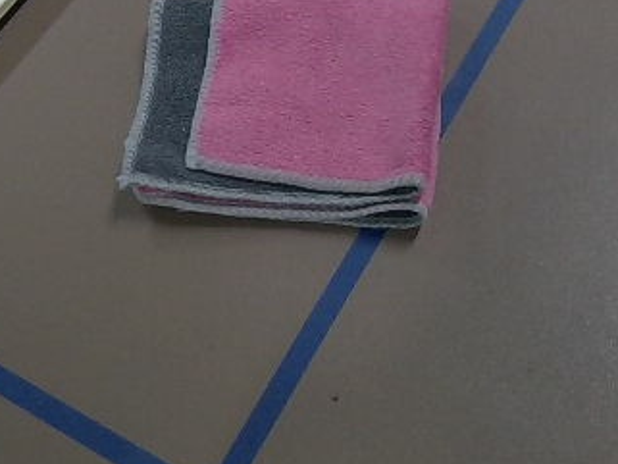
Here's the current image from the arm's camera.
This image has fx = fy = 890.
Of the pair the spot at column 470, row 141 and the spot at column 601, row 403, the one farther out is the spot at column 470, row 141.
The distance from the camera to the spot at column 403, row 322 is 348 millimetres.
In camera coordinates, the spot at column 557, row 214 has a depth of 362 millimetres.
In this image, the depth of the spot at column 43, row 391 is roughly 349 millimetres.
From the lens, the spot at column 339, row 262 is about 362 millimetres away.
Taking depth into account, the spot at column 601, row 403 and the spot at column 470, row 141 are 121 millimetres apart.
The real-world distance between the spot at column 565, row 305 and the spot at column 339, row 262 is approximately 89 millimetres.
From the viewpoint of this photo, the spot at column 565, row 305 is 345 millimetres away.
